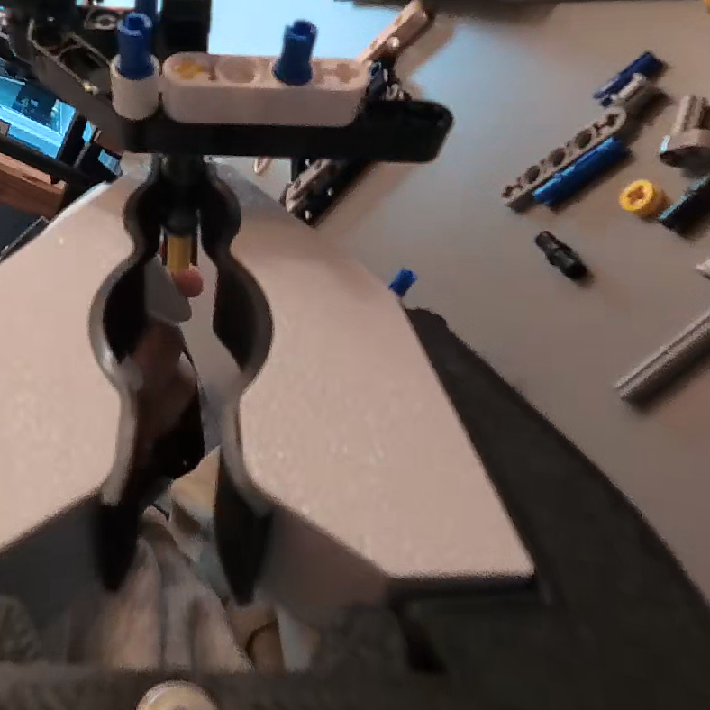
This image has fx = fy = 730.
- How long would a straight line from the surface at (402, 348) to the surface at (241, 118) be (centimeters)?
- About 4.6 centimeters apart.
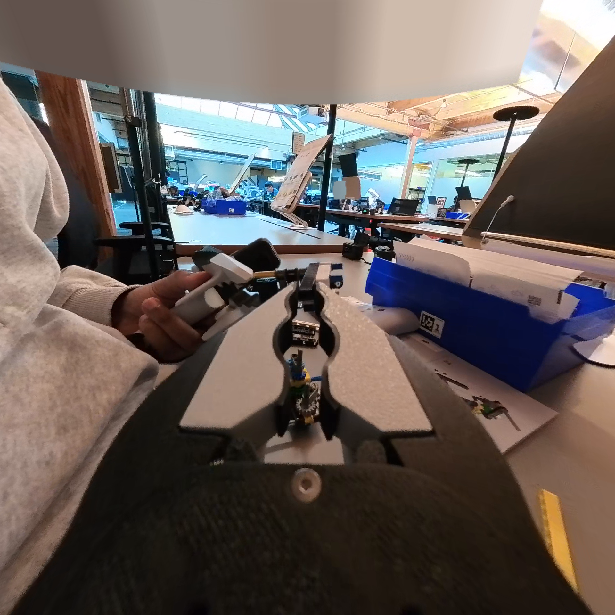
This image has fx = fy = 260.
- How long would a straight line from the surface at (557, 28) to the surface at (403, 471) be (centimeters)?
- About 492.7 centimeters apart.
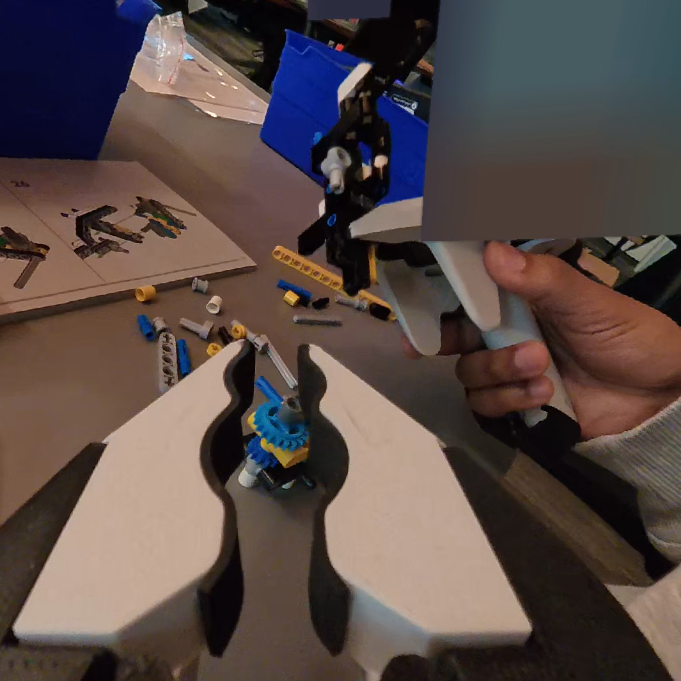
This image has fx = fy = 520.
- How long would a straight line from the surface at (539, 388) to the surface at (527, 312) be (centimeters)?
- About 3.8 centimeters apart.
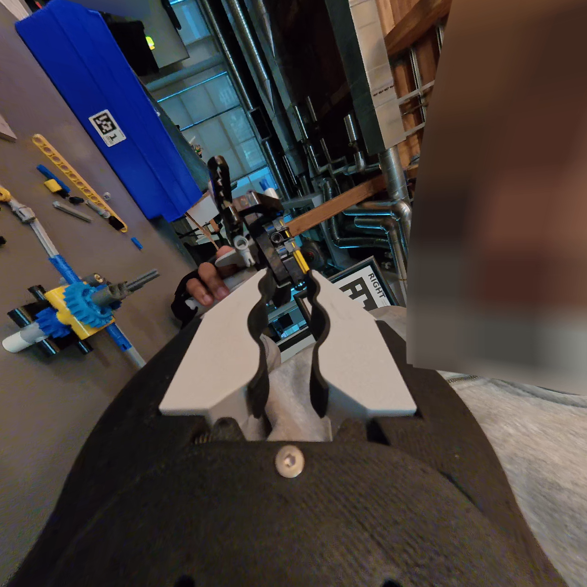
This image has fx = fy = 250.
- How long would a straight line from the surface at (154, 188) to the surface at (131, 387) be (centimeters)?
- About 42.8 centimeters apart.
